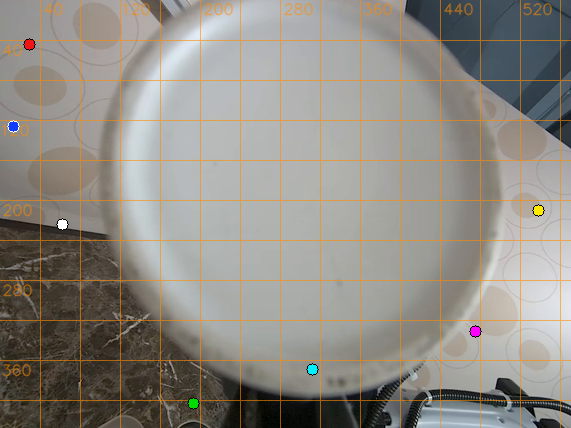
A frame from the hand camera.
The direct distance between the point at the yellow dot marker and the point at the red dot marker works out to 997 millimeters.
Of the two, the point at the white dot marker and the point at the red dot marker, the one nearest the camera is the point at the red dot marker.
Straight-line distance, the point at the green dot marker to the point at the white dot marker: 416 millimeters.
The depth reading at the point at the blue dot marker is 410 millimeters.
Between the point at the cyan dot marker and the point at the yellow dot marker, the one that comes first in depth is the point at the cyan dot marker.
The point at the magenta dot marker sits 683 millimeters from the camera.
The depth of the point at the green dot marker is 530 millimeters.
